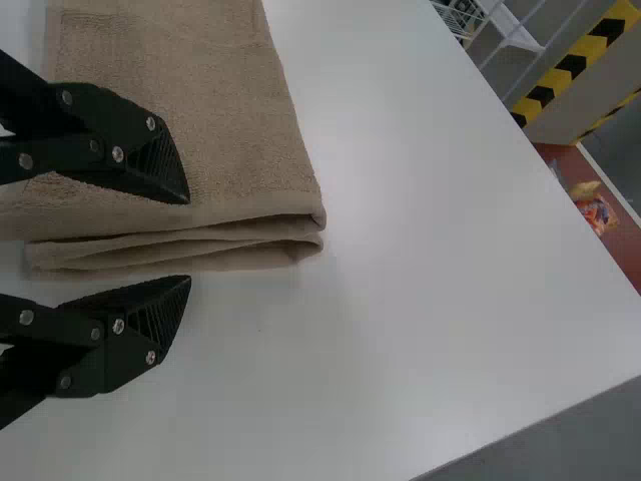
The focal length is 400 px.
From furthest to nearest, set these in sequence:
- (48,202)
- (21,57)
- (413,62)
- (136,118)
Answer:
(413,62) > (21,57) > (48,202) > (136,118)

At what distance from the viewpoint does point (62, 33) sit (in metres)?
0.268

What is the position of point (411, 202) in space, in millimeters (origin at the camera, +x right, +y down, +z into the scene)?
(76, -31, 347)

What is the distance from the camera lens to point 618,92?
225.6cm

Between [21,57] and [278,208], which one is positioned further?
[21,57]

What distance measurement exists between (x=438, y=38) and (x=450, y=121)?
205mm

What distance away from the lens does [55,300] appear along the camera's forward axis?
0.640ft

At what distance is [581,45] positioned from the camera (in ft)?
6.183

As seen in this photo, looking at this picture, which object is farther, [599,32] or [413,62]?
[599,32]

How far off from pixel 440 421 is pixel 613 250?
7.978 ft

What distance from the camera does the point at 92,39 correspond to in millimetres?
271

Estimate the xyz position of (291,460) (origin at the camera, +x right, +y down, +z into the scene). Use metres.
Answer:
(-0.017, 0.114, 0.200)

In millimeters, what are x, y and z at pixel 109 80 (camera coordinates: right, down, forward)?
(-141, -103, 256)

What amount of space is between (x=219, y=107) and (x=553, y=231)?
1.166ft

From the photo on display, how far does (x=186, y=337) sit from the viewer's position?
212 millimetres

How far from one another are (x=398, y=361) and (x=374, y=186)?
15.0cm

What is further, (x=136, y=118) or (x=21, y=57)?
(x=21, y=57)

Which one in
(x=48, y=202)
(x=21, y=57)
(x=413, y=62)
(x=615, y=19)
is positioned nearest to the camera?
(x=48, y=202)

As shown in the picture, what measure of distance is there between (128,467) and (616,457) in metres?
1.753

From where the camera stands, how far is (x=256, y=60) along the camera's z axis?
0.313 metres

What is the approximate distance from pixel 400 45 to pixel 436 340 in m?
0.404

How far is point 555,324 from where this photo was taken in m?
0.336

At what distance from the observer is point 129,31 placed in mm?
283
